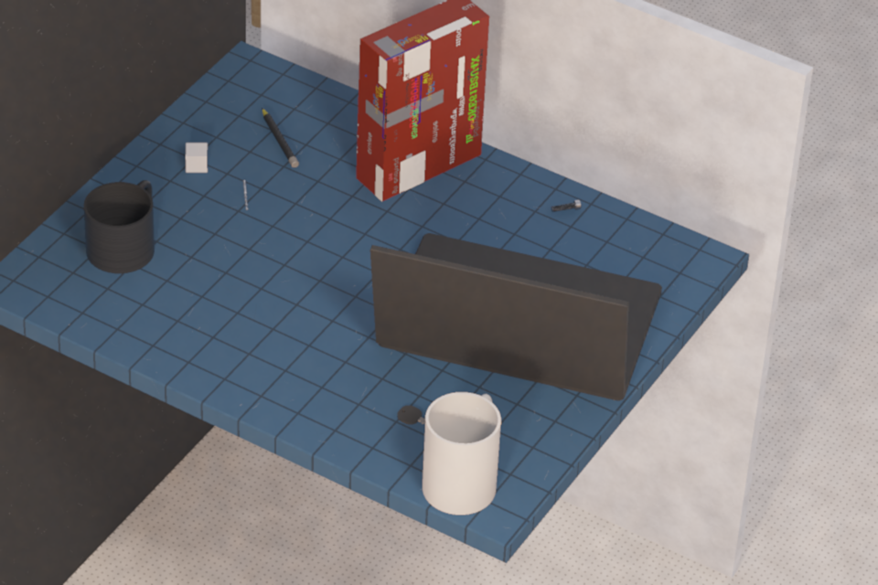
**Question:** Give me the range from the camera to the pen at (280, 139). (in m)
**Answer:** About 4.20m from the camera.

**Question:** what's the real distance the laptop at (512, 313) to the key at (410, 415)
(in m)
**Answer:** Best guess: 0.18m.

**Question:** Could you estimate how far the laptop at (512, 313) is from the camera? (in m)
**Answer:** Approximately 3.79m.

